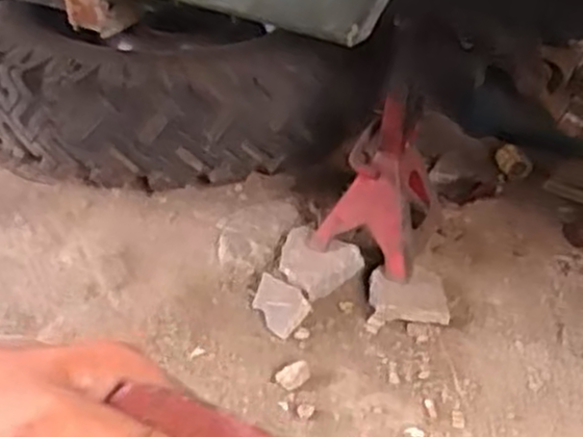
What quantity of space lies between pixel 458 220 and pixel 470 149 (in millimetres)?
204

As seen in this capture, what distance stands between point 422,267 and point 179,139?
430 mm

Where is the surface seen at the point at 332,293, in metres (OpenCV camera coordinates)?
(0.060, 0.111, 1.215)

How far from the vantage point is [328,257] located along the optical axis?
1225 mm

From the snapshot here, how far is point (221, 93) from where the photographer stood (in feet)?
4.269

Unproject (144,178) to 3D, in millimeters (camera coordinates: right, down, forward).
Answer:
(-244, -66, 1380)

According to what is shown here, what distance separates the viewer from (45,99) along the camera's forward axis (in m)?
1.309

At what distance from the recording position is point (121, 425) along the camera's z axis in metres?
0.279

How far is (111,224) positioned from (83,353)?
1148 mm

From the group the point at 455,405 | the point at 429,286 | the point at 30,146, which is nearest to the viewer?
the point at 455,405

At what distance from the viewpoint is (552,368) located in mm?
1089

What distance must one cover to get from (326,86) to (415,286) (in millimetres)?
367

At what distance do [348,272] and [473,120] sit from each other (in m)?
0.513

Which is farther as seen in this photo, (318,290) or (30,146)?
(30,146)

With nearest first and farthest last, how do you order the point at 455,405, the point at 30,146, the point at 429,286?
1. the point at 455,405
2. the point at 429,286
3. the point at 30,146

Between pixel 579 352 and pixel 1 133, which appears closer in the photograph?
pixel 579 352

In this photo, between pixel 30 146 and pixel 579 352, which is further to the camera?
pixel 30 146

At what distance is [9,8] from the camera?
140.1cm

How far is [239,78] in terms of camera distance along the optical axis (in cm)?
131.3

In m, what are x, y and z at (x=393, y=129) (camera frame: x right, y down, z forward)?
(0.142, -0.125, 1.155)

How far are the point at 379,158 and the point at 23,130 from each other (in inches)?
23.17

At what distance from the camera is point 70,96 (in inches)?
50.93

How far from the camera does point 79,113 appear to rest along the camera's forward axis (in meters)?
1.297
